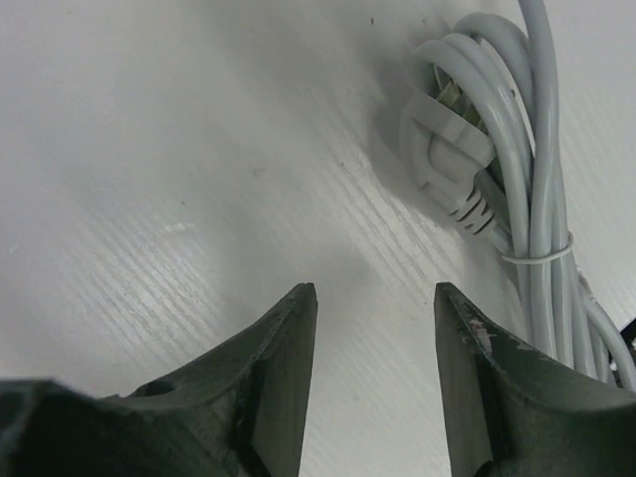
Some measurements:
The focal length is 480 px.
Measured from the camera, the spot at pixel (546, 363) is 82 millimeters away.
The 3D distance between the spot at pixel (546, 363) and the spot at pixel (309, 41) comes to 139 millimeters.
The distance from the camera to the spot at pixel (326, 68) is 176 millimeters.
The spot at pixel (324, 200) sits 181 millimeters from the camera.
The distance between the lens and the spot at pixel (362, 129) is 180 millimeters.
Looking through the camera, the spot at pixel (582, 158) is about 194 millimeters away.
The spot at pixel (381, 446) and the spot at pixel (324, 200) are 102 millimeters apart.
